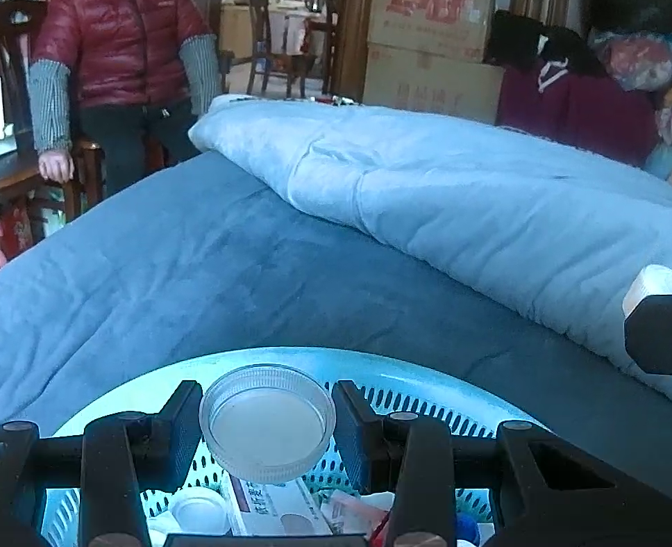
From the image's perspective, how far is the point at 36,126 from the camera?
3.998ft

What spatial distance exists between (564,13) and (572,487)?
2.171 m

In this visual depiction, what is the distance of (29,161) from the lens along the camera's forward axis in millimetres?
1252

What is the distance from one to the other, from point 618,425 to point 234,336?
468 millimetres

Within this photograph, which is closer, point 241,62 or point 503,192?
point 503,192

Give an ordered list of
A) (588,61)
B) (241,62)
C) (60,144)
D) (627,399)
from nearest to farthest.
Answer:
(627,399), (60,144), (588,61), (241,62)

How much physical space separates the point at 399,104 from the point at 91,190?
1.010m

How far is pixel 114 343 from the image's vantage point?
1.709ft

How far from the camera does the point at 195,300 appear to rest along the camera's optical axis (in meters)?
0.615

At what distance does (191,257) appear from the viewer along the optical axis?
0.711 metres

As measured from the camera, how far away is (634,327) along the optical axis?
4.88 inches

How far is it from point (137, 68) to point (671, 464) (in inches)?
62.03

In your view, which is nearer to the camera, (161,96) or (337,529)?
(337,529)

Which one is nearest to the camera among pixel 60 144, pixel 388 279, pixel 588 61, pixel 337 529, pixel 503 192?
pixel 337 529

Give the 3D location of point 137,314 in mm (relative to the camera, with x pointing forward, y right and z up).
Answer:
(573, -229, -48)

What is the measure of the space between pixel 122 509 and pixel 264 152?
946 mm

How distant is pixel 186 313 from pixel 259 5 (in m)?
4.717

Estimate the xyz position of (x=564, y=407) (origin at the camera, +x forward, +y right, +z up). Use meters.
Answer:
(0.554, 0.271, -0.154)

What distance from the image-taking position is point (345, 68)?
73.26 inches

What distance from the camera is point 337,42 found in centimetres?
192.9

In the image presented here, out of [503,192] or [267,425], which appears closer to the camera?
[267,425]

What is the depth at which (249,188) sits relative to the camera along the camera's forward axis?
38.37 inches

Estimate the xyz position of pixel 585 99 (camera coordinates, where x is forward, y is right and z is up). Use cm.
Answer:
(144.9, 80.4, 53.8)
